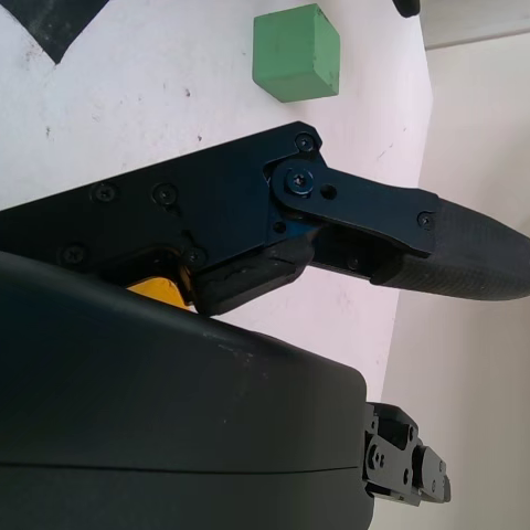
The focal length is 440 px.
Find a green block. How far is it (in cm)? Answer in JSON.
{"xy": [296, 53], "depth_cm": 28.3}
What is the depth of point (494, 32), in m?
1.198
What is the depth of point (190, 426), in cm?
6.3
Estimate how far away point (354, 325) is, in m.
0.503
